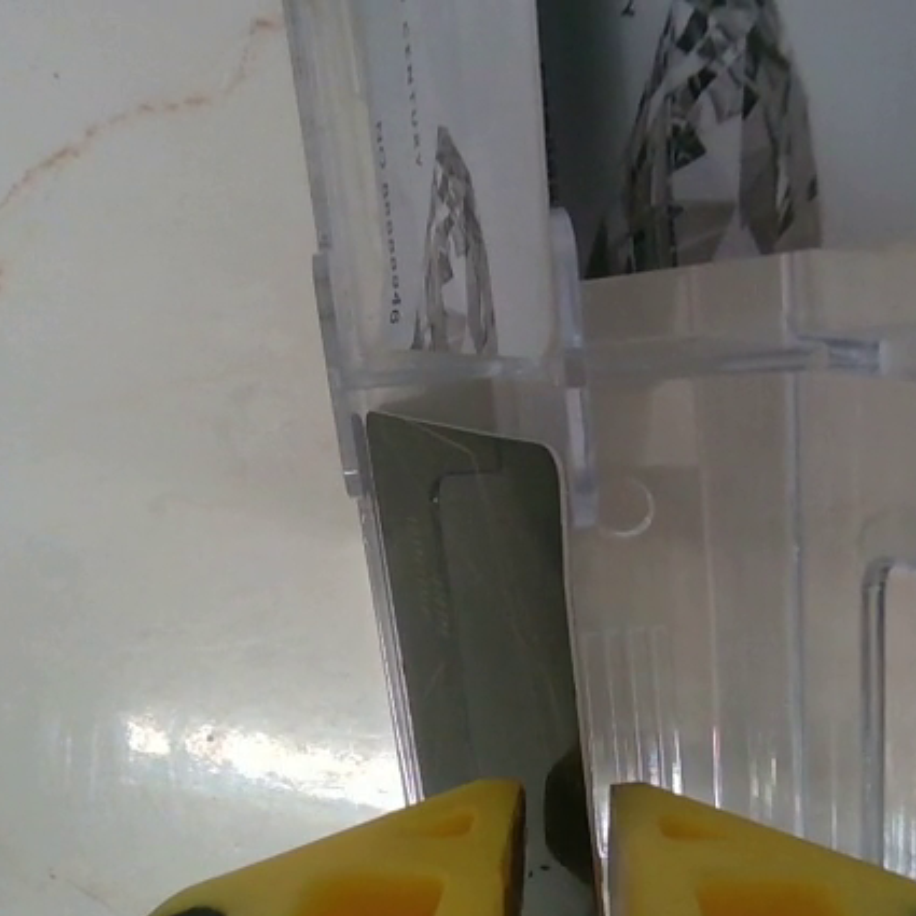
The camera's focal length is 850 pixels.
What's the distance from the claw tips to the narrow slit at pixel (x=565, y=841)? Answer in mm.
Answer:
4 mm
